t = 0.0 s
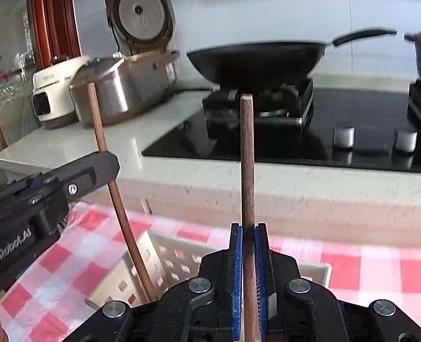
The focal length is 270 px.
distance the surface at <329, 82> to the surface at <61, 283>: 84 centimeters
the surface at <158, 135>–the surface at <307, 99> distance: 33 centimeters
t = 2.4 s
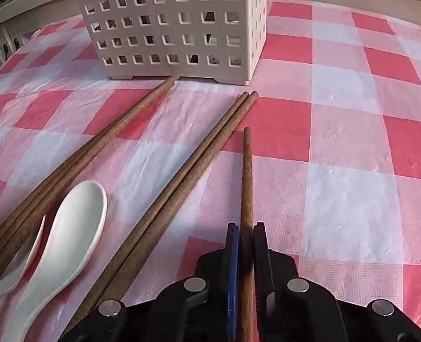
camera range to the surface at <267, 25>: 28 centimeters
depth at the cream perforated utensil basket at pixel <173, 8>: 17 centimeters
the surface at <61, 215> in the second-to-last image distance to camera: 12 centimeters
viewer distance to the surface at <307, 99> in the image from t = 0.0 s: 53 centimeters
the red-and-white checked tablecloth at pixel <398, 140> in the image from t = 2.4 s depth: 16 centimeters
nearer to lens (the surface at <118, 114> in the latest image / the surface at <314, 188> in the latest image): the surface at <314, 188> in the latest image
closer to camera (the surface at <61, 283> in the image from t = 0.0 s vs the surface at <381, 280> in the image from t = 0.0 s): the surface at <381, 280> in the image from t = 0.0 s
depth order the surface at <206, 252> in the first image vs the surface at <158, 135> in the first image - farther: the surface at <158, 135> in the first image
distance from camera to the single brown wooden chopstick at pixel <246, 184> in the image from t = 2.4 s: 15 centimeters
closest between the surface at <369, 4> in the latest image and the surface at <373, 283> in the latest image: the surface at <373, 283> in the latest image
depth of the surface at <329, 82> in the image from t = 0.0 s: 74 centimeters
